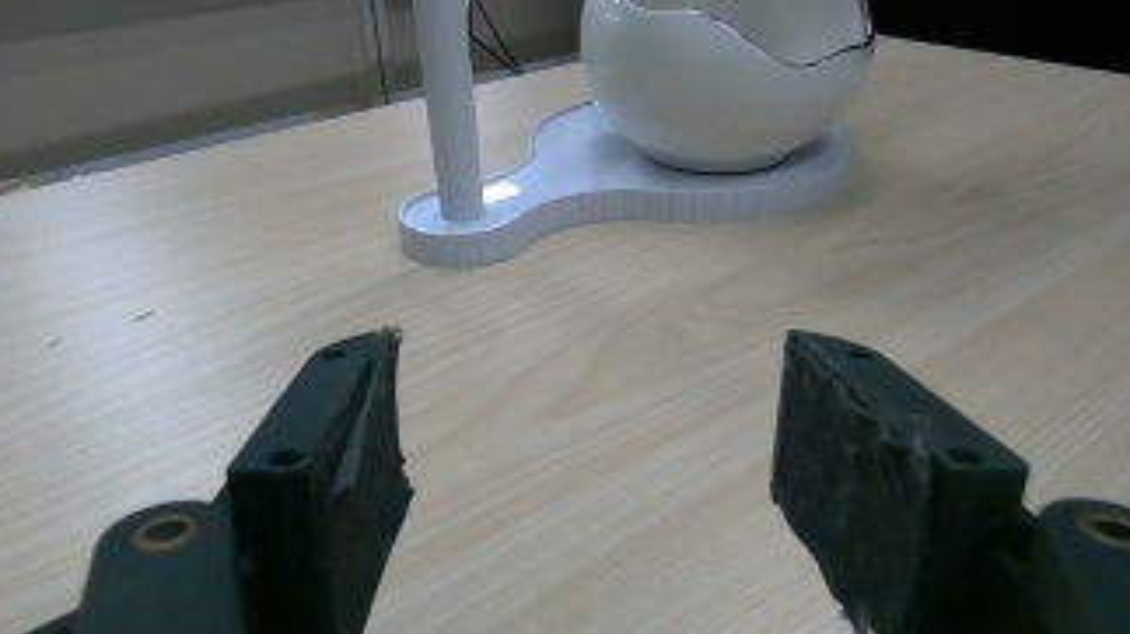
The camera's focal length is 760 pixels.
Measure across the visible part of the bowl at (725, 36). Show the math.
Physical size ≈ 12.4 cm
Edge pixels: (585, 11), (852, 95)
Apparent size = sqrt((852 - 585)^2 + (95 - 11)^2) = 280 px
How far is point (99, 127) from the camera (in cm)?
153.2
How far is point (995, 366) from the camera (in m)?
0.246
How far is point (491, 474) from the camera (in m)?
0.214
